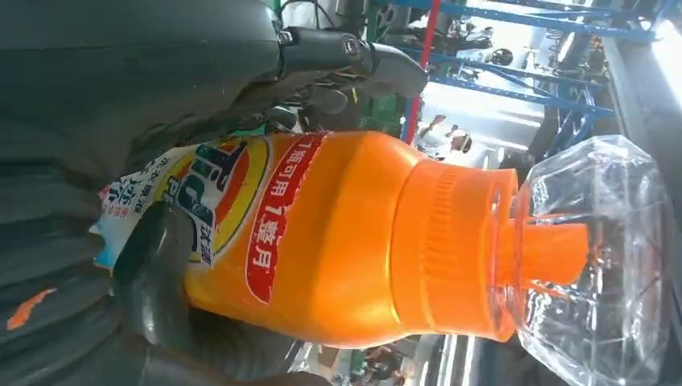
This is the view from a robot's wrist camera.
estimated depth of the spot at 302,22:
71.5cm
